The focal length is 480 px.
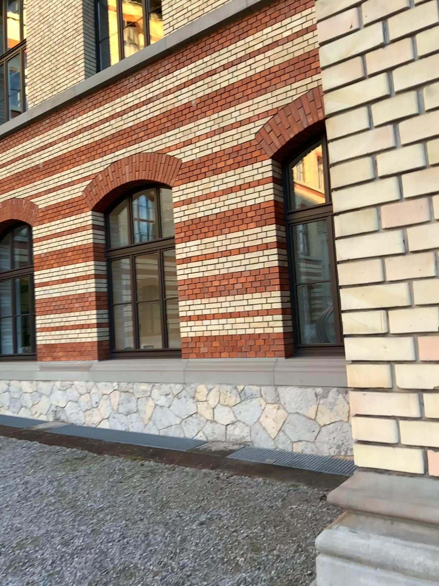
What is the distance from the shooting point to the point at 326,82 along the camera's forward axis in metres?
1.40

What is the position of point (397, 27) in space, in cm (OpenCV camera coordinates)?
(47, -67, 126)

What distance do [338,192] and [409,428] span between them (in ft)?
2.15

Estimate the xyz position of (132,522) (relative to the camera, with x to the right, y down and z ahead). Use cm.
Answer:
(-66, 179, 370)

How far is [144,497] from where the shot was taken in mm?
4191

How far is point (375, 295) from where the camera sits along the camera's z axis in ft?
4.22

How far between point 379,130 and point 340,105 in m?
0.15

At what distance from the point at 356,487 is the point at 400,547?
0.55ft

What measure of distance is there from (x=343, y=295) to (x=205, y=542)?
2648mm

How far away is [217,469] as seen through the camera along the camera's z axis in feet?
15.5

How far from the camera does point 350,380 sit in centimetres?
132

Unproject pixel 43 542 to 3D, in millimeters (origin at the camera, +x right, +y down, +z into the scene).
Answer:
(-1239, 1809, 3428)

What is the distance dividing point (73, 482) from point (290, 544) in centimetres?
238

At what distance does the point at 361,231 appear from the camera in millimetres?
1317

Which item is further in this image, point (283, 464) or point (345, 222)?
point (283, 464)

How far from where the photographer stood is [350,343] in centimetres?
131

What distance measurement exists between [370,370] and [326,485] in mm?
3256

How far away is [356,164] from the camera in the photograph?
133 cm

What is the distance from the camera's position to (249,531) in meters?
3.43
